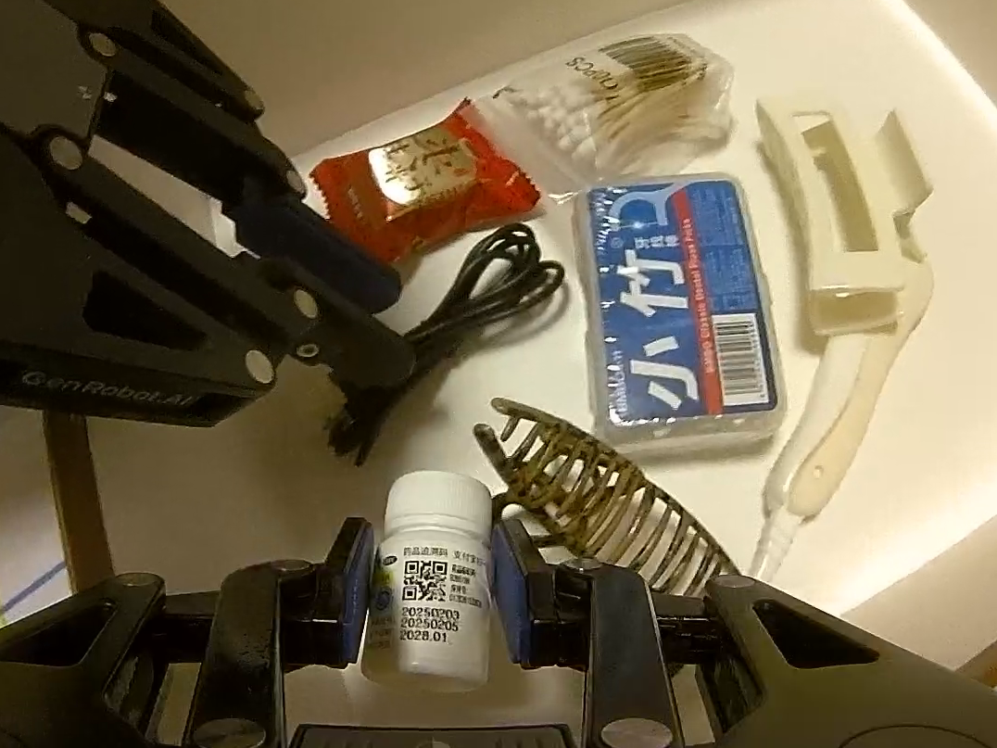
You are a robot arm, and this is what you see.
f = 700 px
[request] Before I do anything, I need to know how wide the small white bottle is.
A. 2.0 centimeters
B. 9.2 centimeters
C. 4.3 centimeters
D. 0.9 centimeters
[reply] A
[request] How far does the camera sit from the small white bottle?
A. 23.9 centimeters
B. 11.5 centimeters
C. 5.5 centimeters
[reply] B
